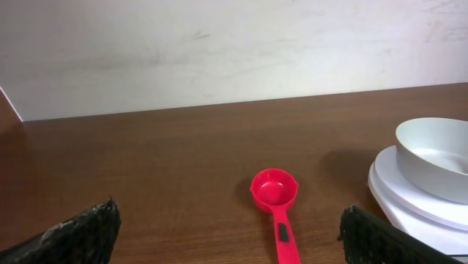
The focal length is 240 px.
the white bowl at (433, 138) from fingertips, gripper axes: right: 0.263 m; down: 0.071 m; forward: 0.205 m
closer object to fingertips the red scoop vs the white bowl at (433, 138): red scoop
